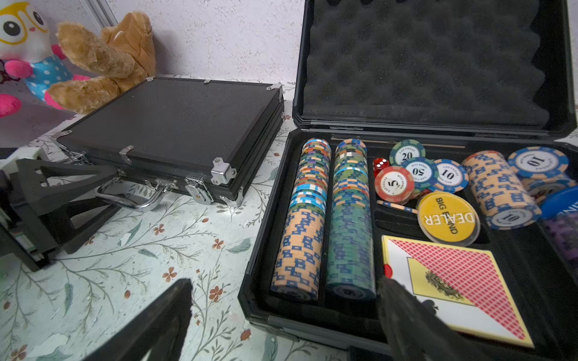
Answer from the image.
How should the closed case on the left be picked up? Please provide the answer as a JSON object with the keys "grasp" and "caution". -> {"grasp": "Hold the case by its carrying handle.", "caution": "Ensure that the latches are fastened before lifting."}
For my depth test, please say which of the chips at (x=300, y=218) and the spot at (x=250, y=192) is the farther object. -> spot at (x=250, y=192)
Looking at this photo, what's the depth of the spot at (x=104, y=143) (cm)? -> 27.9
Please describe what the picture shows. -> The picture shows an open black case holding poker chips and playing cards beside a closed black case on a floral cloth, with soft toys in the background.
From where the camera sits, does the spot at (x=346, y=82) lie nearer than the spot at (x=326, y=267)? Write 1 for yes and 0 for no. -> 0
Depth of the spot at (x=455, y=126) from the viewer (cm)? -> 25.2
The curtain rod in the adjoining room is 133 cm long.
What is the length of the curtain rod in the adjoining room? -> 133 cm
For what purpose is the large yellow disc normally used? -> It is normally used to mark which player is the dealer in a card game.
